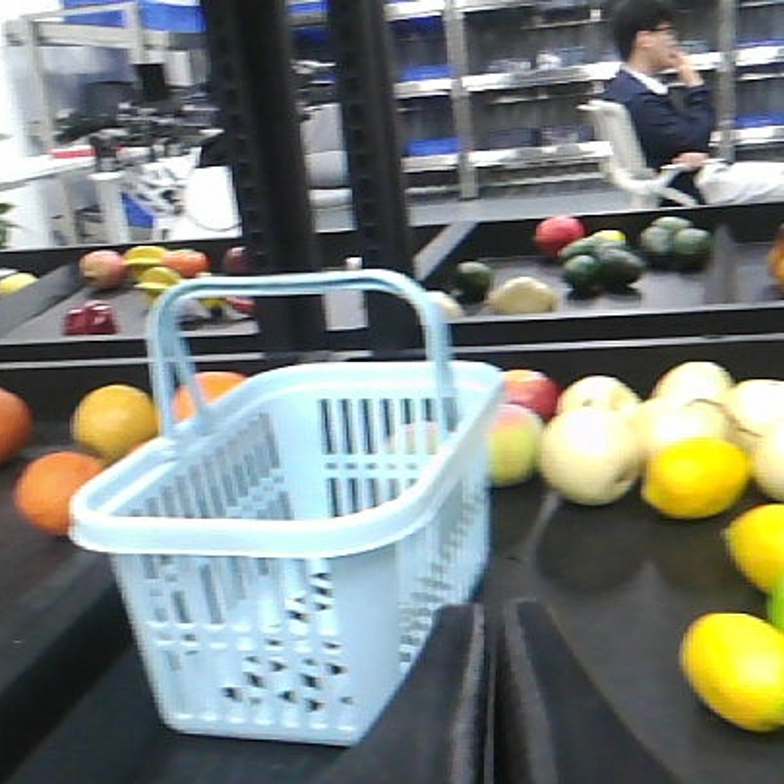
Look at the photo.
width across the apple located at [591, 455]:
0.084 m.
